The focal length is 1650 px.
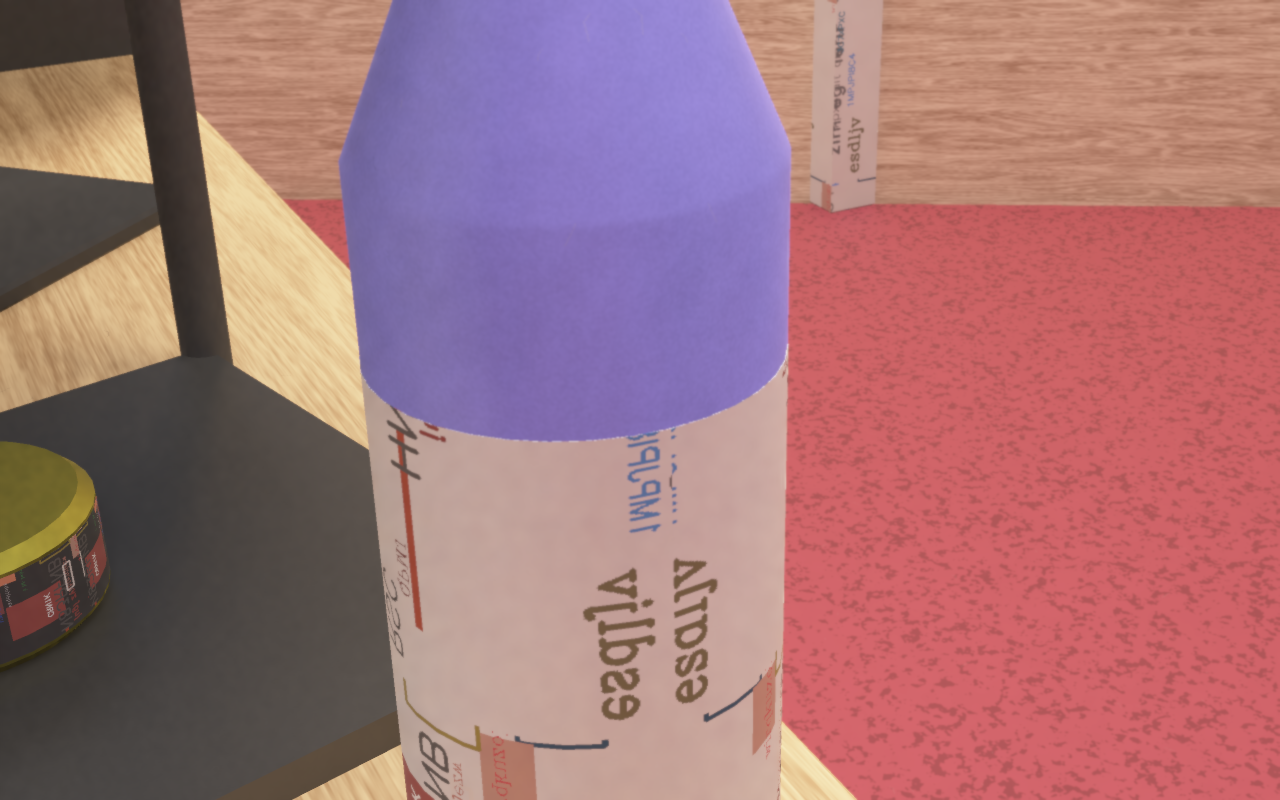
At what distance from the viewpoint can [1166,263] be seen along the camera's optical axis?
2512 mm

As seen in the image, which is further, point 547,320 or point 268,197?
point 268,197

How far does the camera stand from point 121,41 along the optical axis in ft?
3.59

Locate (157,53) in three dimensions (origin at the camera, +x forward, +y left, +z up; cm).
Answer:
(57.8, 16.9, 12.2)

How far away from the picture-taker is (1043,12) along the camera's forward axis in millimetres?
2620

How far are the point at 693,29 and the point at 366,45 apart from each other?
2.59 meters

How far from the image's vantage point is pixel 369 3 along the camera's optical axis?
2.71m

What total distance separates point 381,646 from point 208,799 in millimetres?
71

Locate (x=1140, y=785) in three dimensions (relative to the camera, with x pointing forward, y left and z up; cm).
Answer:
(142.8, -43.4, -33.4)

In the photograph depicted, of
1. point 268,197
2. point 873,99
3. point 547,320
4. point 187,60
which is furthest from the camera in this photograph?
point 873,99

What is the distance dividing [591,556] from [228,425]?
337 mm

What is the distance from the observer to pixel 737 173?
255 mm

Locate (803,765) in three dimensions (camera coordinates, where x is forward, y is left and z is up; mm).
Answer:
(421, -42, -93)

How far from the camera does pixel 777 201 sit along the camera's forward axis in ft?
0.87

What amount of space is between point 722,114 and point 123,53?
0.94 metres

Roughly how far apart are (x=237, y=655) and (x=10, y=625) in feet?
0.20

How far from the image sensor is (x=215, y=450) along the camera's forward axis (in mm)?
561

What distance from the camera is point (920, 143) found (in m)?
2.73

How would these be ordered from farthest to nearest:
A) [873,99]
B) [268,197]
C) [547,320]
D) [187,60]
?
[873,99]
[268,197]
[187,60]
[547,320]

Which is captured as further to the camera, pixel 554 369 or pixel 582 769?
pixel 582 769

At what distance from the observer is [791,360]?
7.313ft

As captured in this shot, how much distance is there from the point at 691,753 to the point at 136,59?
38.9 cm
